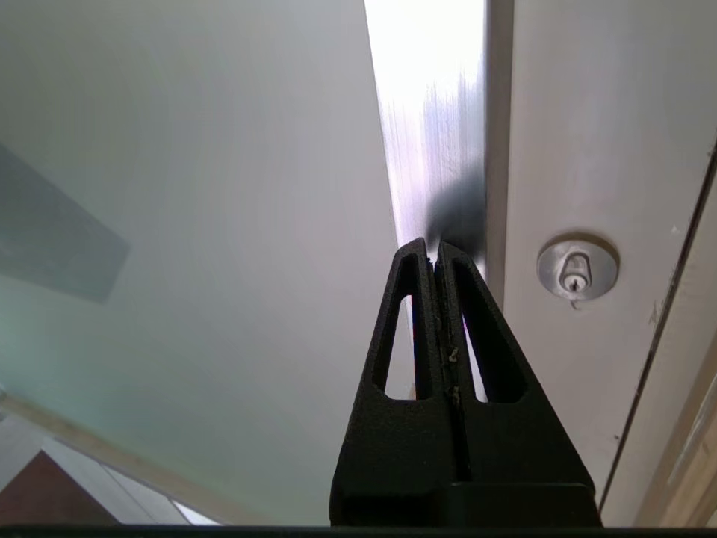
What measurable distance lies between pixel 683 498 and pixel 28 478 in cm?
75.0

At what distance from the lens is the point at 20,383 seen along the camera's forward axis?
556 mm

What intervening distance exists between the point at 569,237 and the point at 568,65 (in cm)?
10.1

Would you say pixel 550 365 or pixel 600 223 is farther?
pixel 550 365

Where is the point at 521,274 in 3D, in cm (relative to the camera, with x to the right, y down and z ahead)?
(10.9, 0.4, 31.6)

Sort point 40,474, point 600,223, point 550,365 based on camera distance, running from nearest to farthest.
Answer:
point 600,223 < point 550,365 < point 40,474

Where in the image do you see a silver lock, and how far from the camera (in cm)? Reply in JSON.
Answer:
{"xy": [577, 270], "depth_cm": 29.2}

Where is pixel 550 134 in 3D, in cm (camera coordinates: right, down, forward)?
(10.4, -7.3, 25.5)

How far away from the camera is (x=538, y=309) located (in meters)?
0.33

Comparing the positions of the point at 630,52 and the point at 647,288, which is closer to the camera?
the point at 630,52

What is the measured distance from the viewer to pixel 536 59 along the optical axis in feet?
0.78

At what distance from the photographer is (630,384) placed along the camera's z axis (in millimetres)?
335

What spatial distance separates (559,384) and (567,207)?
0.15 meters

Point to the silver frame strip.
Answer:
(426,113)

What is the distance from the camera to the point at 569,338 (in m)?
0.33

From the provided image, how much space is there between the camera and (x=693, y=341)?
0.30m

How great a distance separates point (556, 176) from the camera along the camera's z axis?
0.27 metres

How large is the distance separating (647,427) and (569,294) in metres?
0.14

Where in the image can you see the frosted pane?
(172, 187)

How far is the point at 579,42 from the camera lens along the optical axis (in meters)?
0.23
